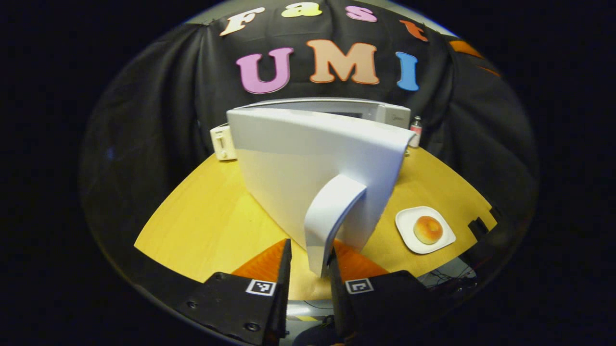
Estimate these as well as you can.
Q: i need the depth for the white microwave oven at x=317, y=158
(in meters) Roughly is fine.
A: approximately 0.11 m
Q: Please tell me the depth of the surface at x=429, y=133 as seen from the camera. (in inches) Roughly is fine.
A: approximately 28 in
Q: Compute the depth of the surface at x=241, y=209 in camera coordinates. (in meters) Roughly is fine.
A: approximately 0.36 m
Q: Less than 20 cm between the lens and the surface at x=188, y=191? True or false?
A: false
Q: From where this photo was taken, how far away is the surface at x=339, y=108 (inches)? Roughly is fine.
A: approximately 11 in
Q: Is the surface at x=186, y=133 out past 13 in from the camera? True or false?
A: true
